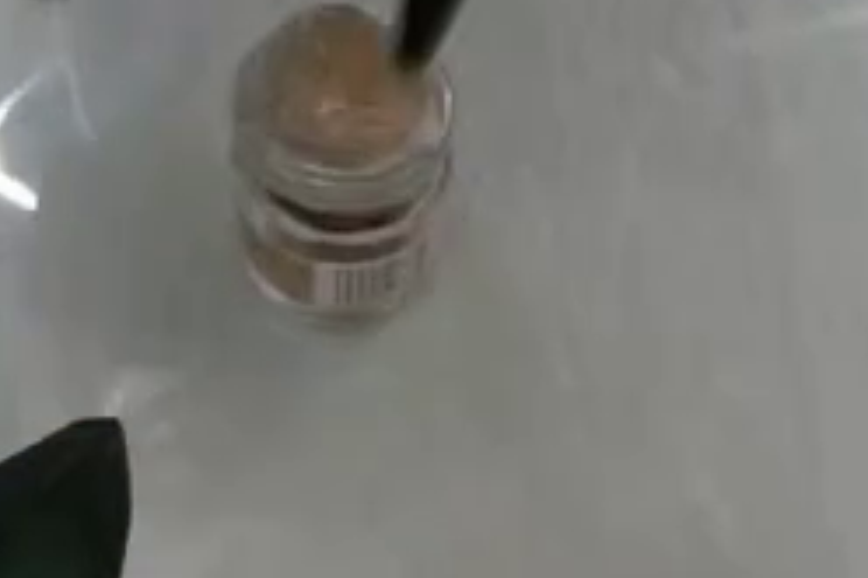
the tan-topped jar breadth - 3.6 cm
